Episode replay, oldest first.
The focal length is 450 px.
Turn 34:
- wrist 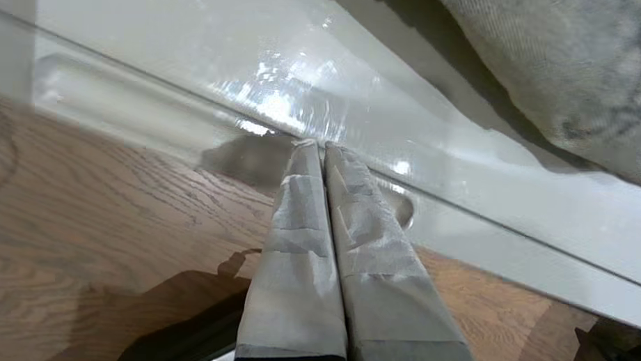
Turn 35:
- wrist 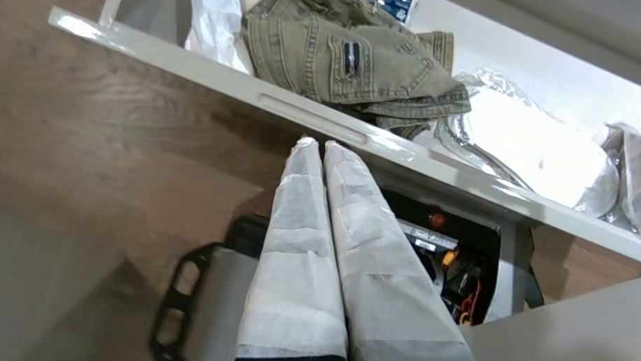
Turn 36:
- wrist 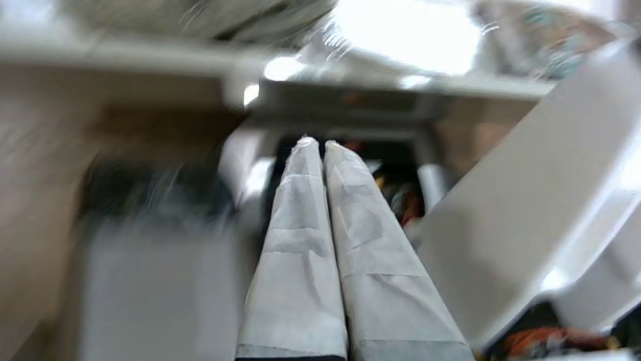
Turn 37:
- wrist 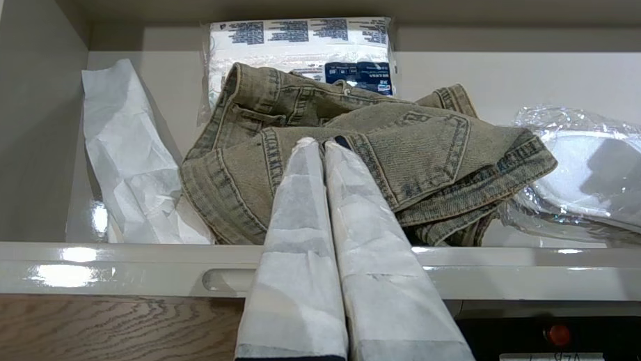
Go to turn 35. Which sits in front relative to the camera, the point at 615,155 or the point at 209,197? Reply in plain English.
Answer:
Comparing the point at 615,155 with the point at 209,197, the nearer to the camera is the point at 615,155.
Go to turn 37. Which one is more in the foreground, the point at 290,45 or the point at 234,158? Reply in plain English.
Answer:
Between the point at 290,45 and the point at 234,158, the one that comes first in depth is the point at 234,158.
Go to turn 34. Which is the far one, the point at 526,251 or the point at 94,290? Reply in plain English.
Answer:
Of the point at 526,251 and the point at 94,290, the one farther from the camera is the point at 94,290.
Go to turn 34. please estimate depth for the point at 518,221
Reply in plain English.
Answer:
The point at 518,221 has a depth from the camera of 19.5 centimetres.
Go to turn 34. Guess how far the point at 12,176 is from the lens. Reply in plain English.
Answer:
The distance between the lens and the point at 12,176 is 63.3 centimetres.
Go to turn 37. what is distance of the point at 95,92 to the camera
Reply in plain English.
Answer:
The distance from the camera to the point at 95,92 is 47.0 centimetres.
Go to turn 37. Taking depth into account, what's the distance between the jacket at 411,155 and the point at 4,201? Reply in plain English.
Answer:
Measured point to point, the jacket at 411,155 and the point at 4,201 are 32.8 centimetres apart.
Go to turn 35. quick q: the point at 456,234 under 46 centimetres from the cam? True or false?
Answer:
False
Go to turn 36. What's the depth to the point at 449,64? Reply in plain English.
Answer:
The point at 449,64 sits 68.7 centimetres from the camera.
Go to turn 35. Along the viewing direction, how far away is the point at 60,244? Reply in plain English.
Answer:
The point at 60,244 lies at roughly 100.6 centimetres from the camera.
